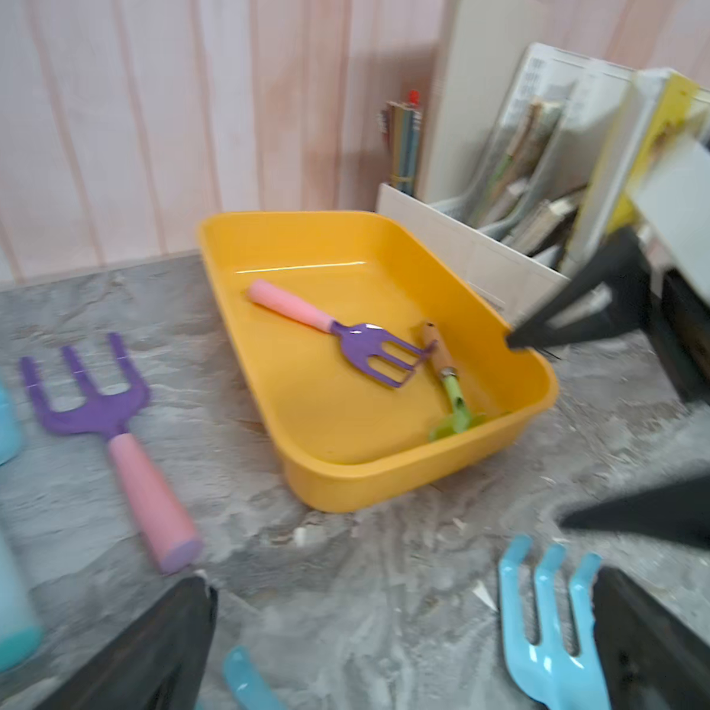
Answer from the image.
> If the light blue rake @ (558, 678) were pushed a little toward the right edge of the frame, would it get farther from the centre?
yes
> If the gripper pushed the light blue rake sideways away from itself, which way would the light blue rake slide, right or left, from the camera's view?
right
